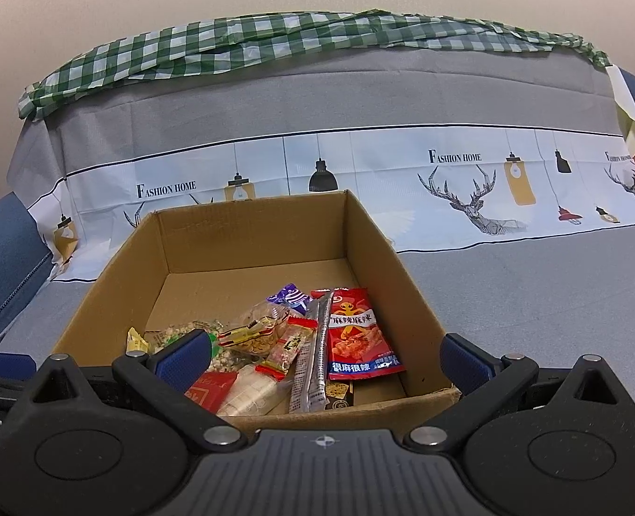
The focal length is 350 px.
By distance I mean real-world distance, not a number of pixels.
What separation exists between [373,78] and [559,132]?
53.6 cm

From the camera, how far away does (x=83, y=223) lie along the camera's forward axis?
25.40 inches

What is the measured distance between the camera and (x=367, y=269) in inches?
15.75

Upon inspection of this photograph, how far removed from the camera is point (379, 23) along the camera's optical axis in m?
0.63

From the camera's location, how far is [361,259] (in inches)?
16.72

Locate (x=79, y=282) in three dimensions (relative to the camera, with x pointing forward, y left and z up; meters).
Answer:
(0.528, 0.433, -0.046)

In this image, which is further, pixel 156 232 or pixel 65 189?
pixel 65 189

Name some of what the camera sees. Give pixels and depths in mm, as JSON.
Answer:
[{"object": "green checked cloth", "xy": [283, 45], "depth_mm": 622}, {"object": "open cardboard box", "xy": [389, 261], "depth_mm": 316}, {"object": "deer-print cover", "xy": [469, 191], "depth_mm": 708}, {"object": "red spicy snack bag", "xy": [357, 336], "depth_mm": 327}, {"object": "silver stick pack", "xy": [313, 360], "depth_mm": 287}]

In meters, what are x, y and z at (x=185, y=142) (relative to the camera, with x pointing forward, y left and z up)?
(0.656, 0.273, 0.235)

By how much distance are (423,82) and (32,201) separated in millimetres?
877

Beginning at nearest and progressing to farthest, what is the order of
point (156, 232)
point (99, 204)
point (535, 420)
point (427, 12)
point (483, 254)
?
point (535, 420) < point (156, 232) < point (483, 254) < point (99, 204) < point (427, 12)

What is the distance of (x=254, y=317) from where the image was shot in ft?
1.05

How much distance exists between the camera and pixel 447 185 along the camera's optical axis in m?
0.71

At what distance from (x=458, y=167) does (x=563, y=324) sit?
1.466 feet

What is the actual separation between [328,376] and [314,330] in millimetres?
59

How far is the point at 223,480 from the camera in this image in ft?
0.15

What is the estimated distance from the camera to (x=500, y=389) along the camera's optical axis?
0.233ft

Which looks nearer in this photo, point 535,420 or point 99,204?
point 535,420
